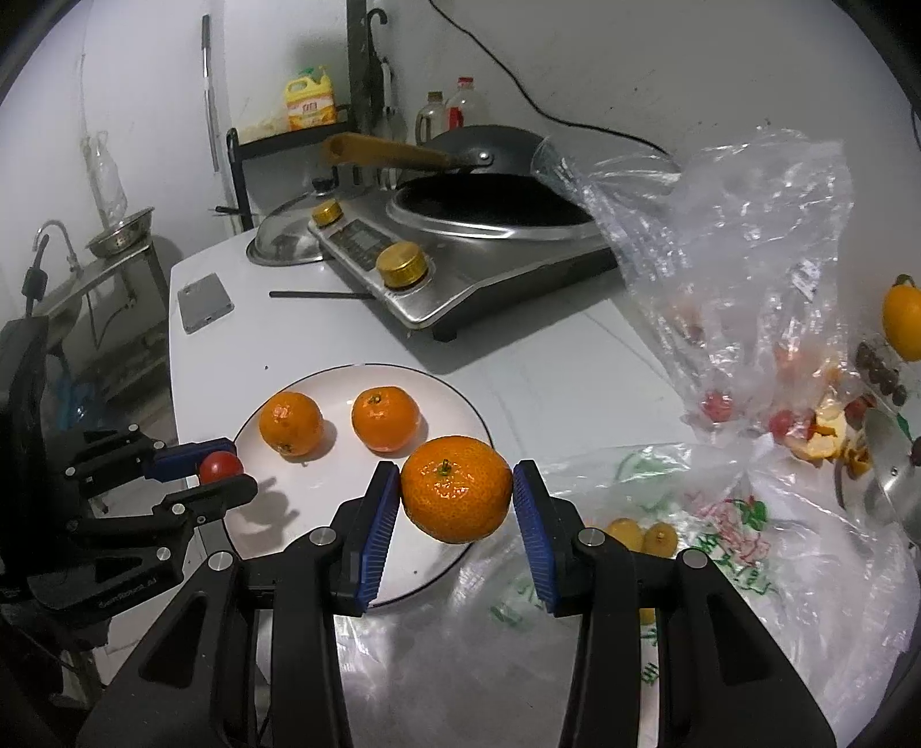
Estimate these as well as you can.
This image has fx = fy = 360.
Query: For my lab report, what is the width of the orange seen at x=455, y=481?
Result: The width of the orange seen at x=455, y=481 is 0.036 meters.
Query: Which is nearer in depth, the white plate seen at x=299, y=497 or the small brownish-yellow round fruit seen at x=625, y=531?
Result: Between the white plate seen at x=299, y=497 and the small brownish-yellow round fruit seen at x=625, y=531, the one more in the foreground is the small brownish-yellow round fruit.
Query: Range to the orange seen at x=455, y=481?
Result: The photo places the orange seen at x=455, y=481 at a depth of 0.107 meters.
